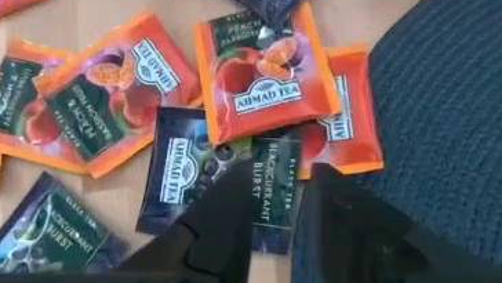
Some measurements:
Nudging the dark tea sachet at column 50, row 240 so it sits nearer the image's vertical centre line means moving it which way, left or right? Format: JSON
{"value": "right"}
To protect a centred gripper from the dark tea sachet at column 50, row 240, on which side should a bumper pad go, right or left? Format: JSON
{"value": "left"}
